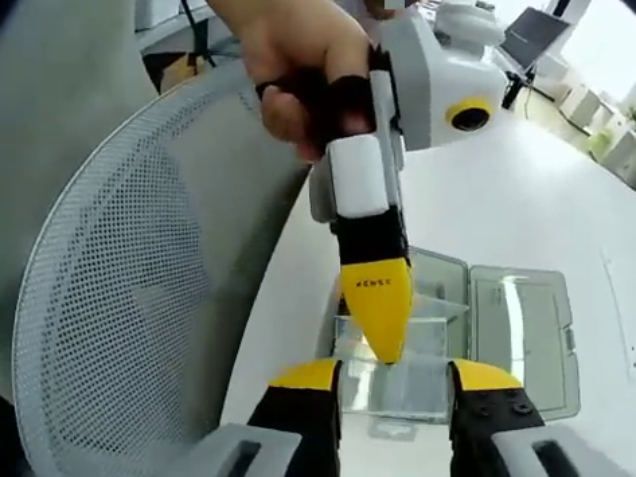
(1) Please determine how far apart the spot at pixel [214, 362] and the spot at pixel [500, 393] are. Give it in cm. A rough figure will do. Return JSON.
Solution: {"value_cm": 25}
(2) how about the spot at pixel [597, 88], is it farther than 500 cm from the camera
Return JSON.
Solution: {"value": false}
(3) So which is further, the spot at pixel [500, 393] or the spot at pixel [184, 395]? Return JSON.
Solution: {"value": "spot at pixel [184, 395]"}
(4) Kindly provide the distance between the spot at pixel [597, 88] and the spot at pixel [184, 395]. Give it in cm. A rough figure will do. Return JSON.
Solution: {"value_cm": 502}
